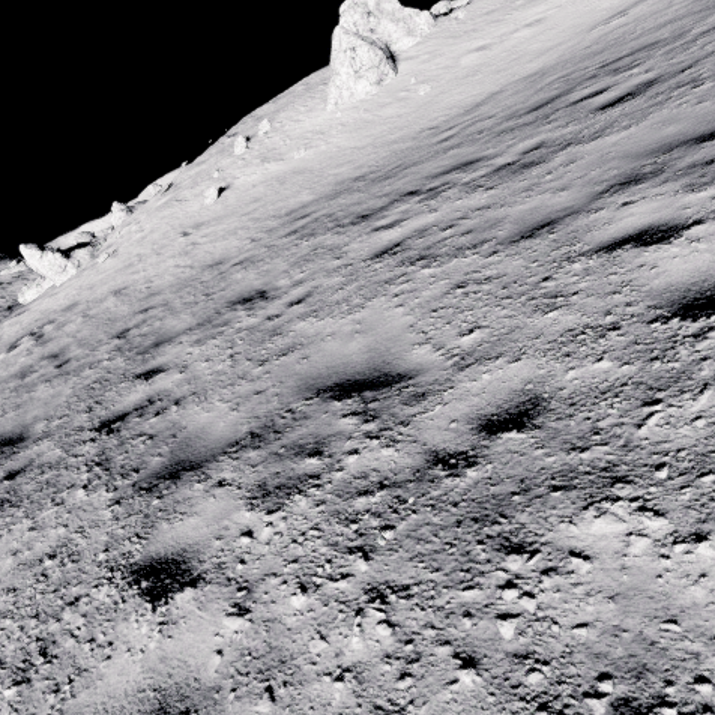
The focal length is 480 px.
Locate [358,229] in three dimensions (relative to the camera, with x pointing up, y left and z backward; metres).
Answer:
(2.14, 0.01, -7.97)

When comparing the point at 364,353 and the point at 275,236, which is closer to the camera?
the point at 364,353

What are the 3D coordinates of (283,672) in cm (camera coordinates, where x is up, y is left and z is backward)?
(-138, 33, -211)

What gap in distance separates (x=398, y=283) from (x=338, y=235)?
10.7 ft

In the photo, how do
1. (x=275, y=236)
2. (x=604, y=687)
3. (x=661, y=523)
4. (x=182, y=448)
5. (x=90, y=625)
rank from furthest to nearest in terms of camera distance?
(x=275, y=236) > (x=182, y=448) > (x=90, y=625) > (x=661, y=523) > (x=604, y=687)

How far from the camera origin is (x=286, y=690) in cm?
204

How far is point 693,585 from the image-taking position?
5.77 feet

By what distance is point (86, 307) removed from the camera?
12752 mm

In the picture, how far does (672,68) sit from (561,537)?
8.09 meters

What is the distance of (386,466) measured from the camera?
2.95 meters

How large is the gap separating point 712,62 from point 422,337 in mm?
5979

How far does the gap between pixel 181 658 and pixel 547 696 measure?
1.72 metres

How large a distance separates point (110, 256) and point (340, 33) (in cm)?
1226

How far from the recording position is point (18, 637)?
3.01 m

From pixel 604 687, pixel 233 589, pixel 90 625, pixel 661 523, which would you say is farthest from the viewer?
pixel 90 625

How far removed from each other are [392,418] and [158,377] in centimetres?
413

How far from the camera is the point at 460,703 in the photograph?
175cm

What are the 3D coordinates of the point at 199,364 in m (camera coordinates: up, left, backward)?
(-0.08, 2.06, -6.05)

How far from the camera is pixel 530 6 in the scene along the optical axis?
1699 cm

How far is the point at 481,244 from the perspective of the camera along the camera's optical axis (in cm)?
514

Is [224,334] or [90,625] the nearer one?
[90,625]

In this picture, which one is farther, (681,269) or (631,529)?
(681,269)

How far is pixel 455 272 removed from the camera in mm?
4839
